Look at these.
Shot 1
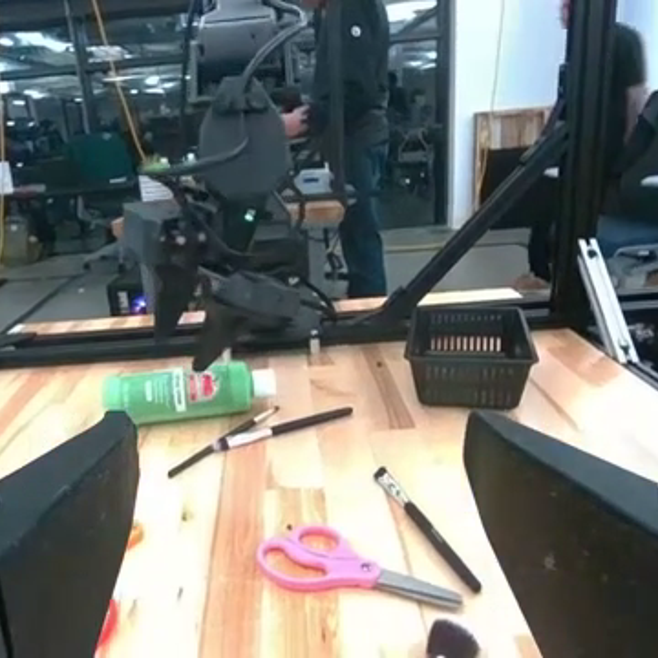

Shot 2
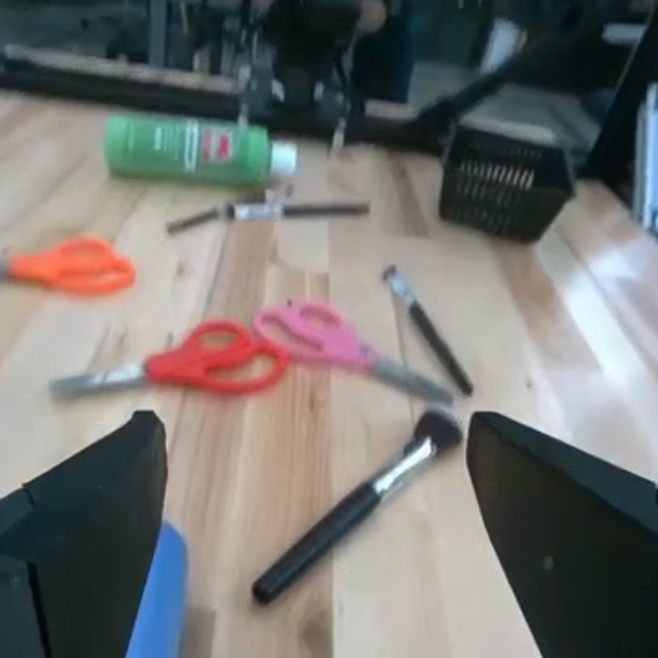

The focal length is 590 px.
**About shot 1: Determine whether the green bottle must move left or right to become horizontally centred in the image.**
right

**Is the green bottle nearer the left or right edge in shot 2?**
left

